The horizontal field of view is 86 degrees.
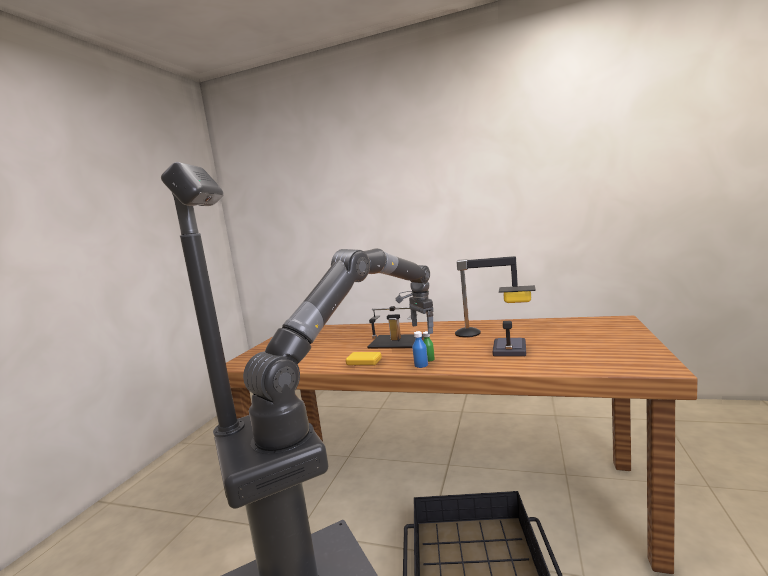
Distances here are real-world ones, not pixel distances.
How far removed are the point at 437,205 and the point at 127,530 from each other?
2.59m

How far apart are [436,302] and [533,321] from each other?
103.7 cm

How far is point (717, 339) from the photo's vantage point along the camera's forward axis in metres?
2.52

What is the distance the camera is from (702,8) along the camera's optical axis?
2.23m

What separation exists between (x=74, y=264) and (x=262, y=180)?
1.44m

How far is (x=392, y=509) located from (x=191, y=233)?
1594mm

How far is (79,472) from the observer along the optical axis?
7.317 ft

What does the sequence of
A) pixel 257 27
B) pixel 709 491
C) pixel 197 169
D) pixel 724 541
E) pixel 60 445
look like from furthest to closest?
pixel 257 27
pixel 60 445
pixel 709 491
pixel 724 541
pixel 197 169

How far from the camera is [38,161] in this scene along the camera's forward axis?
2.13 metres

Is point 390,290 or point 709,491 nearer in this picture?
point 709,491

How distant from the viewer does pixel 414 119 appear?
280.7 centimetres

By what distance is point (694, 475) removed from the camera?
6.404ft

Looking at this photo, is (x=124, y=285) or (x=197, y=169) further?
(x=124, y=285)

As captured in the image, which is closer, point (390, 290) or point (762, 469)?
point (762, 469)

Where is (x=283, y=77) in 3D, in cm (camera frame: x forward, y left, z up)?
(303.2, 74.7, 156.4)

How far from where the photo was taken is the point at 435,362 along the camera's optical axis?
1.67 metres

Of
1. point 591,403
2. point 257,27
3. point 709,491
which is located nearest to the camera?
point 709,491

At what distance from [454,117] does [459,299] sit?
4.095 feet

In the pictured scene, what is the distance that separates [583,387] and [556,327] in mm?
568

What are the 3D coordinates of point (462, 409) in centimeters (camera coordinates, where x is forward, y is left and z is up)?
(285.2, -54.9, -84.9)

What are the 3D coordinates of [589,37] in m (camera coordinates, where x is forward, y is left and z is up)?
(2.408, -1.212, 1.478)

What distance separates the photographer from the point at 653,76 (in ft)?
7.72

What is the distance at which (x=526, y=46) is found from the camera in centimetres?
251.5
